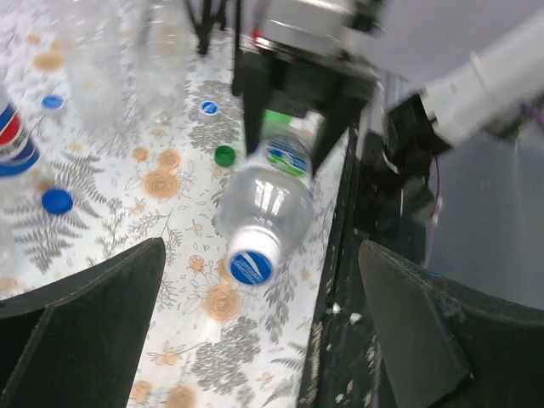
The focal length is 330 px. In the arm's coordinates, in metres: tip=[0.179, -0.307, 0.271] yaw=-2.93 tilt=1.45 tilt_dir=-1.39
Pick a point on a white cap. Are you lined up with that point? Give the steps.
White cap: at (253, 255)
Spot straight below the gripper: (244, 281)
Gap right in the picture: about 0.003 m
Gap up in the picture: about 0.011 m
Picture right, in the arm's axes = (cos(yaw), sin(yaw)) = (cos(-2.93), sin(-2.93)) = (-0.978, -0.210)
Picture up, in the arm's axes = (-sin(yaw), cos(yaw)) = (0.210, -0.978)
Move = gap right * picture right + gap up * picture up = 0.003 * (-0.978, -0.210) + 0.011 * (0.210, -0.978) = (-0.001, -0.011) m
Goal = tip + move = (0.179, -0.307) + (-0.001, -0.011) = (0.178, -0.318) m
Distance to move = sqrt((-0.001)^2 + (-0.011)^2) = 0.011 m
Lined up (within 0.02 m)? 0.011 < 0.02, so yes
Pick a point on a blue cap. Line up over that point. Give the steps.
Blue cap: at (57, 201)
Spot straight below the gripper: (244, 281)
Gap right in the picture: about -0.189 m
Gap up in the picture: about 0.142 m
Picture right, in the arm's axes = (cos(yaw), sin(yaw)) = (cos(-2.93), sin(-2.93)) = (-0.978, -0.210)
Picture up, in the arm's axes = (-sin(yaw), cos(yaw)) = (0.210, -0.978)
Move = gap right * picture right + gap up * picture up = -0.189 * (-0.978, -0.210) + 0.142 * (0.210, -0.978) = (0.215, -0.099) m
Goal = tip + move = (0.179, -0.307) + (0.215, -0.099) = (0.394, -0.406) m
Distance to move = sqrt(0.215^2 + (-0.099)^2) = 0.237 m
Lined up before moving (within 0.02 m)? 0.237 >= 0.02, so no
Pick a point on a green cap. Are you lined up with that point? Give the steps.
Green cap: at (225, 155)
Spot straight below the gripper: (244, 281)
Gap right in the picture: about -0.003 m
Gap up in the picture: about 0.253 m
Picture right, in the arm's axes = (cos(yaw), sin(yaw)) = (cos(-2.93), sin(-2.93)) = (-0.978, -0.210)
Picture up, in the arm's axes = (-sin(yaw), cos(yaw)) = (0.210, -0.978)
Move = gap right * picture right + gap up * picture up = -0.003 * (-0.978, -0.210) + 0.253 * (0.210, -0.978) = (0.056, -0.247) m
Goal = tip + move = (0.179, -0.307) + (0.056, -0.247) = (0.235, -0.554) m
Distance to move = sqrt(0.056^2 + (-0.247)^2) = 0.253 m
Lined up (within 0.02 m)? 0.253 >= 0.02, so no
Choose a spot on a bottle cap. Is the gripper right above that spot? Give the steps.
Bottle cap: at (52, 102)
Spot straight below the gripper: (244, 281)
Gap right in the picture: about -0.239 m
Gap up in the picture: about 0.284 m
Picture right, in the arm's axes = (cos(yaw), sin(yaw)) = (cos(-2.93), sin(-2.93)) = (-0.978, -0.210)
Picture up, in the arm's axes = (-sin(yaw), cos(yaw)) = (0.210, -0.978)
Move = gap right * picture right + gap up * picture up = -0.239 * (-0.978, -0.210) + 0.284 * (0.210, -0.978) = (0.293, -0.228) m
Goal = tip + move = (0.179, -0.307) + (0.293, -0.228) = (0.472, -0.535) m
Distance to move = sqrt(0.293^2 + (-0.228)^2) = 0.371 m
Lined up (within 0.02 m)? 0.371 >= 0.02, so no
